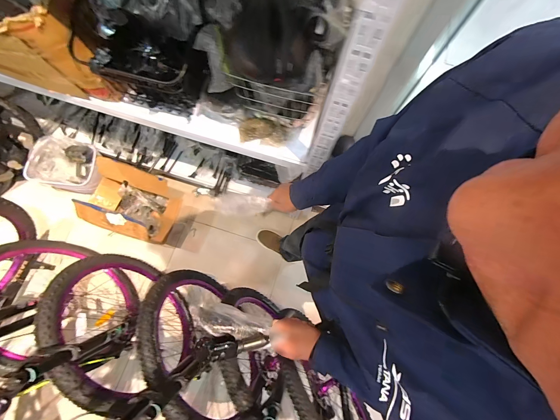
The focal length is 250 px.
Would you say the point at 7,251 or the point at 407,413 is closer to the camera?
the point at 407,413

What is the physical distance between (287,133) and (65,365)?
94.4cm

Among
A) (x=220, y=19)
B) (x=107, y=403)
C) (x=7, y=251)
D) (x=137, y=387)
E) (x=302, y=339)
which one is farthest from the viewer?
(x=137, y=387)

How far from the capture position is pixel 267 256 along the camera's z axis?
4.667 ft

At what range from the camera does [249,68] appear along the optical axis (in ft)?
1.851

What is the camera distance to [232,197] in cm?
70.9

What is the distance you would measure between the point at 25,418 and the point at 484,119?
1837 millimetres

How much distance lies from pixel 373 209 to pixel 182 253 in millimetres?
1276

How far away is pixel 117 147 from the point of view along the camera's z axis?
1286mm

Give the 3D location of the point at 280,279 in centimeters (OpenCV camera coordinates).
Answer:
(0.5, 38.0, 139.7)

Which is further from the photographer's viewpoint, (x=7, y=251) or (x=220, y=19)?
(x=7, y=251)

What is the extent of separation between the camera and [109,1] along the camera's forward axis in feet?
2.075

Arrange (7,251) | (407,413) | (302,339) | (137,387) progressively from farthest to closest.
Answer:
(137,387) → (7,251) → (302,339) → (407,413)

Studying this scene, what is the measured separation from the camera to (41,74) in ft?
2.402

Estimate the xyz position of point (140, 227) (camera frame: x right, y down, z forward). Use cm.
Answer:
(-66.9, 8.6, 121.5)

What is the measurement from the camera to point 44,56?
0.654 m

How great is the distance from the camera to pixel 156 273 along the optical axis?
1.259 m

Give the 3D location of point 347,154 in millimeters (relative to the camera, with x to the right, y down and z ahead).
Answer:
(141, -116, 533)

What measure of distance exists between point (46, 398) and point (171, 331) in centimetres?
65.6

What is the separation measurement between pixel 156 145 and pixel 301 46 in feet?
3.154

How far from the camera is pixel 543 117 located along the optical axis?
0.175 metres

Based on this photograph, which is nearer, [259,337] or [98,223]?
[259,337]

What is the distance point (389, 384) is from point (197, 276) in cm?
104.1
